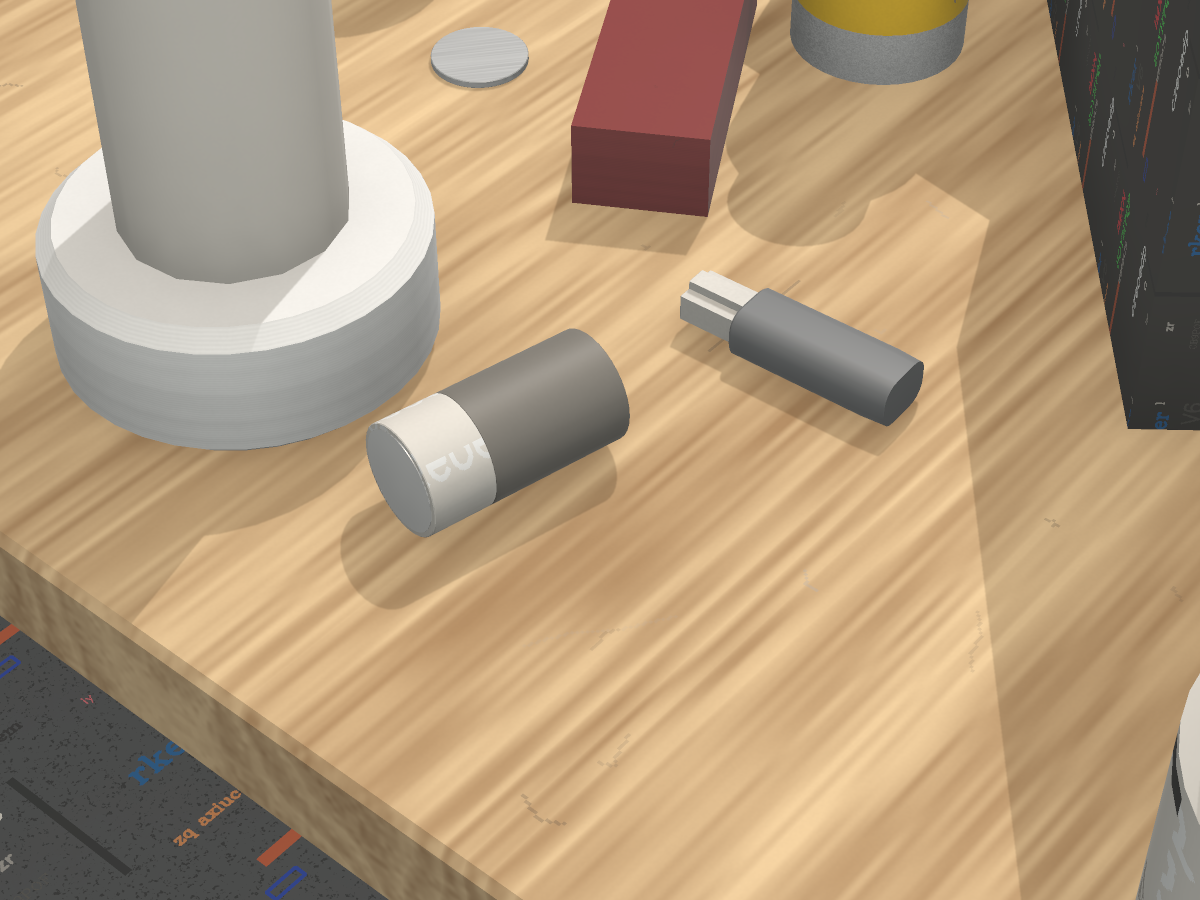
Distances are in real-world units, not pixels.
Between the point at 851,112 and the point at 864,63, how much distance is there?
1.5 centimetres

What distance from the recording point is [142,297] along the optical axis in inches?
19.71

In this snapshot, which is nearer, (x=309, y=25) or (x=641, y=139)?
(x=309, y=25)

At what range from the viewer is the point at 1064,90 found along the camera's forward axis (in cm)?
61.2

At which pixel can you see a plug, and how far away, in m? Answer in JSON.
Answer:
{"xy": [805, 346], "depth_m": 0.524}

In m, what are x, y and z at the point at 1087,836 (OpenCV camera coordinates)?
(0.090, 0.071, 0.442)

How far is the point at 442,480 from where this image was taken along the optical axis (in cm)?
48.2

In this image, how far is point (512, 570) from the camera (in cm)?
49.2

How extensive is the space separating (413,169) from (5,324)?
101 millimetres

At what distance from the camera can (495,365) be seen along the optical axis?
502 millimetres

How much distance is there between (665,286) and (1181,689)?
6.21 inches

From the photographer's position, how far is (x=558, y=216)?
57.7cm

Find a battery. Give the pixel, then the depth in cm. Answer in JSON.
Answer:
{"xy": [497, 431], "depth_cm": 48.9}

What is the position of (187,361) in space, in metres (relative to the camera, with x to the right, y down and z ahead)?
(-0.085, -0.018, 0.495)

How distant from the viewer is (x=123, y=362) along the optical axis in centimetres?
50.2

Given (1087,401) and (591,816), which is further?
(1087,401)

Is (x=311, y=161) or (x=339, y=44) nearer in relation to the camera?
(x=311, y=161)

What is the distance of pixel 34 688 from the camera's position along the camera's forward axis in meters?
1.31

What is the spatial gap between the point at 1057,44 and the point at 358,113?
18.2 centimetres
